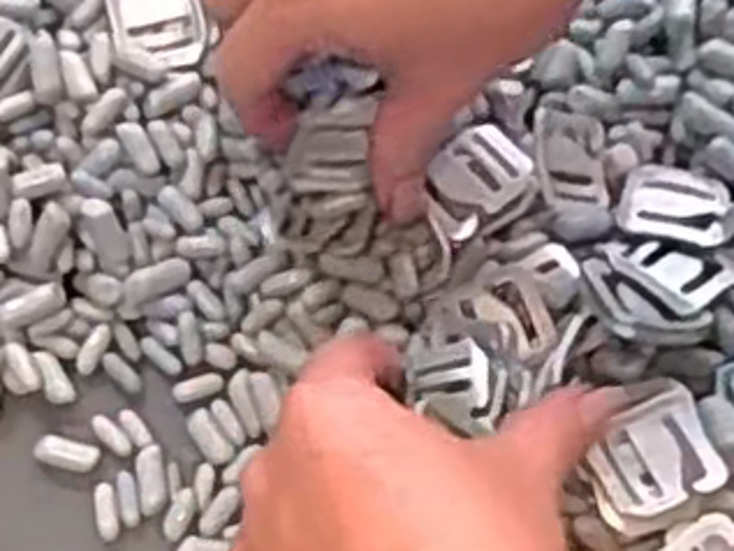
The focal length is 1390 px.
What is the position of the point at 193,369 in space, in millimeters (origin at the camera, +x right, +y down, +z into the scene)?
(-54, 29, 431)

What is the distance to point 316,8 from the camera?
37.3 cm

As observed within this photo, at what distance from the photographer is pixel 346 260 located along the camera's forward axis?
436mm

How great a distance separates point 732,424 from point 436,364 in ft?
0.280

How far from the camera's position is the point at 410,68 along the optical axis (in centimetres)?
39.1

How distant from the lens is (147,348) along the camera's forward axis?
1.423 feet

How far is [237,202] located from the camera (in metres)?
0.451

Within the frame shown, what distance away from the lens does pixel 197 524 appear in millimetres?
416

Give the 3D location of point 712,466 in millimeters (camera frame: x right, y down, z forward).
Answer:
(95, 54, 402)

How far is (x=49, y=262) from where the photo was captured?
0.431 m

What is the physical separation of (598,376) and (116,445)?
0.482 ft

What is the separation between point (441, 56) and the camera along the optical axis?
38.4 cm

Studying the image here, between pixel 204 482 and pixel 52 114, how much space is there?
0.414ft

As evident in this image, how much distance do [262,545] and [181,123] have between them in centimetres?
16.1

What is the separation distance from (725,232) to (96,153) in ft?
0.642

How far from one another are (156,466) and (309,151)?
10.8 cm

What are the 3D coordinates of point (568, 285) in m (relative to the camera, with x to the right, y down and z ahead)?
(0.059, 0.004, 0.430)

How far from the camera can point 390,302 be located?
434 mm
